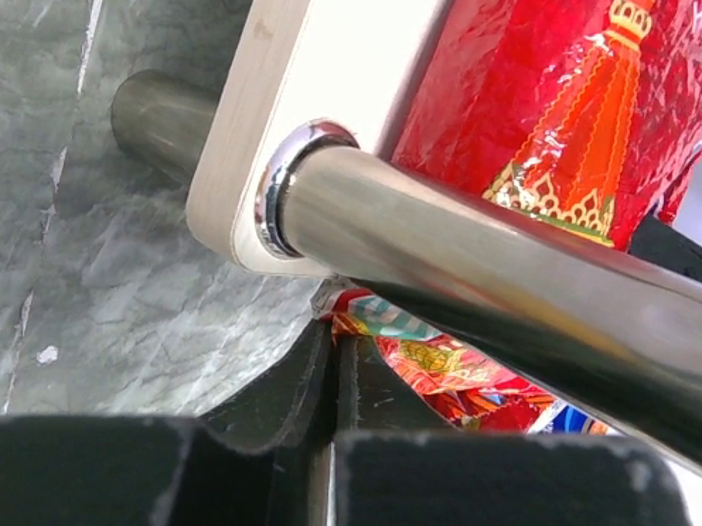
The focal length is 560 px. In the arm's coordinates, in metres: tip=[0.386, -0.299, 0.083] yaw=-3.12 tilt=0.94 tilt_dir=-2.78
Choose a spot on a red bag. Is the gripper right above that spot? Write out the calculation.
Red bag: pixel (599, 50)
Going straight down, the gripper lands at: (341, 323)
Offset right in the image ≈ 0.038 m
Offset up in the image ≈ 0.070 m
Image right, in the arm's axes = (cos(yaw), sin(yaw)) = (cos(-3.12), sin(-3.12)) = (-1.000, -0.022)
Image up, in the arm's axes = (-sin(yaw), cos(yaw)) = (0.022, -1.000)
Move = offset right × image right + offset up × image up = 0.038 × (-1.000, -0.022) + 0.070 × (0.022, -1.000) = (-0.036, -0.071) m
Target = tip + move = (0.386, -0.299) + (-0.036, -0.071) = (0.350, -0.370) m
Distance to move = √((-0.036)² + (-0.071)²) = 0.080 m
Lined up (within 0.02 m)? 0.080 ≥ 0.02, so no
